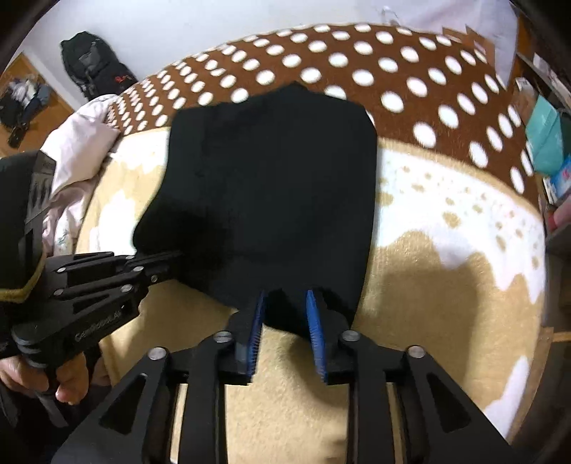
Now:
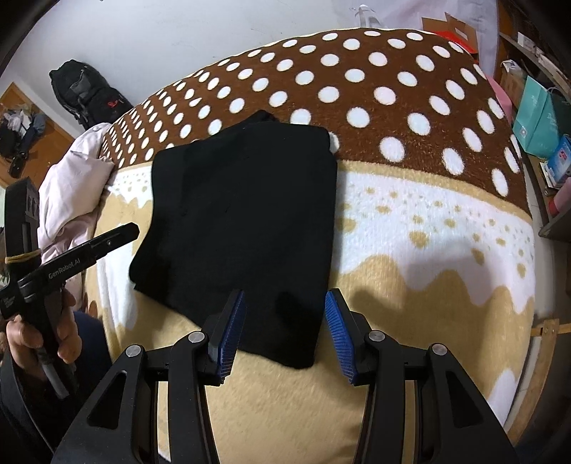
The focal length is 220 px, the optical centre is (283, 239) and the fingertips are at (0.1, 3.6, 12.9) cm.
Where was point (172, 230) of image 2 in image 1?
[186, 195]
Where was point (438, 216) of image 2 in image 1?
[467, 201]
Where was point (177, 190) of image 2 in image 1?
[195, 150]
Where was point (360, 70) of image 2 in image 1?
[393, 62]
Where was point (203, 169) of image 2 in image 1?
[229, 129]
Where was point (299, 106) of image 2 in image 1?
[333, 85]
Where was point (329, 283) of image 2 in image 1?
[369, 255]
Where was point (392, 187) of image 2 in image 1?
[426, 169]
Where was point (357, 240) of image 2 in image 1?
[395, 214]
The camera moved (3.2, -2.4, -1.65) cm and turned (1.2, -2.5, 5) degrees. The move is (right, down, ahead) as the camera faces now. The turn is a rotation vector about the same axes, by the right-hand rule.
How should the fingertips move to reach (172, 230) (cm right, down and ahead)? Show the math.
Same point in image 1: (186, 195)
Lens distortion: too large to triangulate
Depth by eye ≈ 21.3 cm
Right of the camera ≈ -11.8 cm
Down from the camera ≈ -1.0 cm
Offset = (right, down, depth) - fingertips = (-11.8, -1.0, 21.3) - (0.1, 3.6, 12.9) = (-11.9, -4.6, 8.4) cm
Would the fingertips close on that exact spot? no
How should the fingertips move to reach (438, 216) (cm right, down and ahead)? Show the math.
Same point in image 1: (467, 201)
Lens distortion: too large to triangulate
Depth by eye ≈ 14.4 cm
Right of the camera ≈ 12.4 cm
Down from the camera ≈ -1.8 cm
Offset = (right, down, depth) - fingertips = (12.4, -1.8, 14.4) - (0.1, 3.6, 12.9) = (12.3, -5.4, 1.5) cm
Would the fingertips close on that exact spot? no
